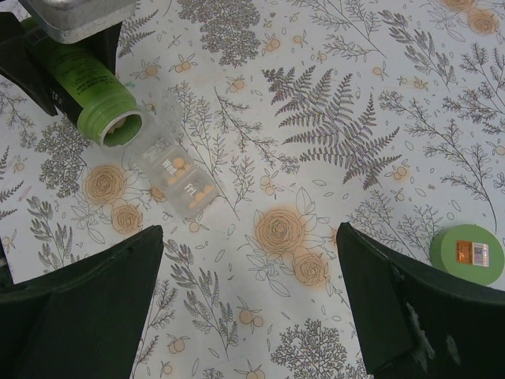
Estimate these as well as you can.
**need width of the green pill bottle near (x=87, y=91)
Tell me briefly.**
For the green pill bottle near (x=87, y=91), the width is 4.4 cm.

